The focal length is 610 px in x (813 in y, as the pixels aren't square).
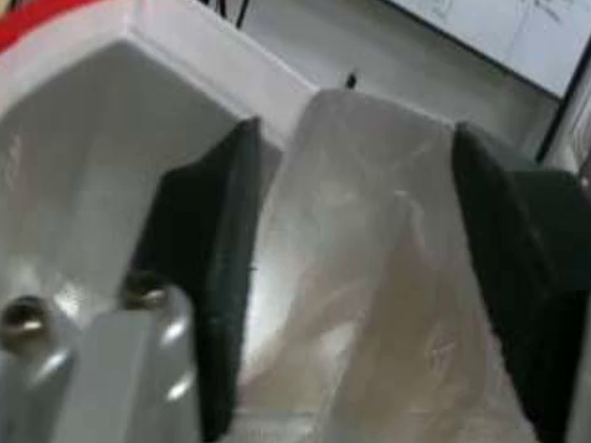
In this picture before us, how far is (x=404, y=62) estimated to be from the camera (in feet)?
9.271

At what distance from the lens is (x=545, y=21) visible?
8.572 ft

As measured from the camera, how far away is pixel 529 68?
2711 mm

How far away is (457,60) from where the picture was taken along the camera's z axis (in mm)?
2852

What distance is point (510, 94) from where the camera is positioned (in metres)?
2.965

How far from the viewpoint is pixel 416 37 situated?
277.9 centimetres

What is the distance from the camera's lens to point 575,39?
2.666m

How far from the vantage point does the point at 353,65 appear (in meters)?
2.811

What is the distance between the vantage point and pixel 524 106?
9.839 ft
